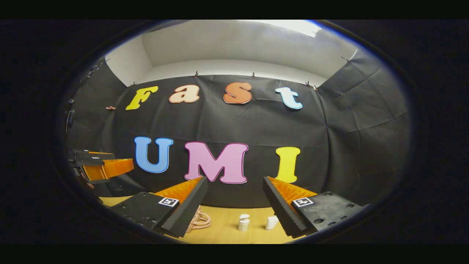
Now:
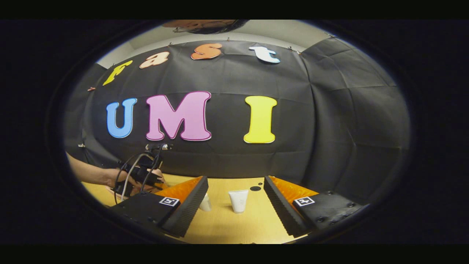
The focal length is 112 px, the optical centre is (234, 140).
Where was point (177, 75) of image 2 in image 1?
[213, 121]
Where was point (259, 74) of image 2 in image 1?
[286, 125]
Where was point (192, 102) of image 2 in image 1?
[232, 153]
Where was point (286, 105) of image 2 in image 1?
[307, 152]
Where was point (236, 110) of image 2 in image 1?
[268, 159]
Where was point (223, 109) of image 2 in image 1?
[258, 160]
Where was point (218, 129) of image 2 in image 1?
[253, 176]
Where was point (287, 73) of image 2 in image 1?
[308, 120]
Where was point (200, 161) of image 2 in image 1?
[235, 200]
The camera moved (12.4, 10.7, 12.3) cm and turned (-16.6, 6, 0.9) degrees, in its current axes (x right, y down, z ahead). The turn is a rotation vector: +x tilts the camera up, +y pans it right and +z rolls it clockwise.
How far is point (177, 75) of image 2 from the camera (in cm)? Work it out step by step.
Match in image 1: (213, 121)
Lens distortion: too large to triangulate
Depth by eye ≈ 43.9 cm
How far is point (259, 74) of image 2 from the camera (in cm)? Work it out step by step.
Match in image 1: (286, 125)
Lens distortion: too large to triangulate
Depth by eye ≈ 47.9 cm
